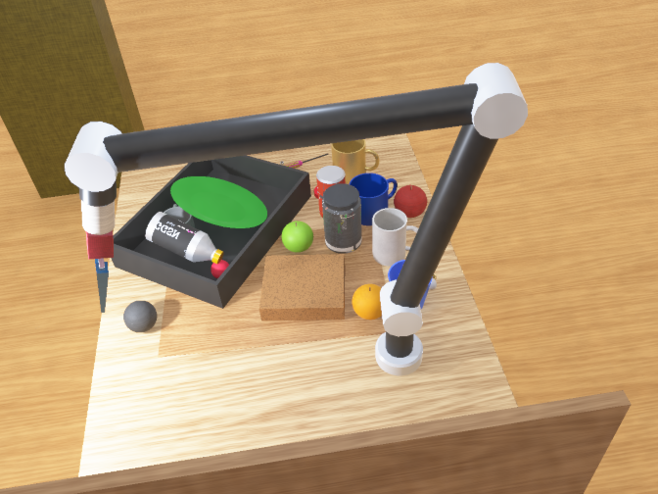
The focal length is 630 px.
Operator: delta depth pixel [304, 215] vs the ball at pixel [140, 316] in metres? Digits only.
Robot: 0.28
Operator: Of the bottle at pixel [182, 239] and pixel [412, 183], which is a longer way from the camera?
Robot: pixel [412, 183]
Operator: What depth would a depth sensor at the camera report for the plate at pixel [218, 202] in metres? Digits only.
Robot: 1.52
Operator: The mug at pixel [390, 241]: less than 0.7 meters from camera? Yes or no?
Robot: No.
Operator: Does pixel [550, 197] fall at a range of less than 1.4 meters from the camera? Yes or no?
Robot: No.
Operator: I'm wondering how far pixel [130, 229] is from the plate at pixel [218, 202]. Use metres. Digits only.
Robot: 0.21
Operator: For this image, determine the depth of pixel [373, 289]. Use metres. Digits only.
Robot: 1.26
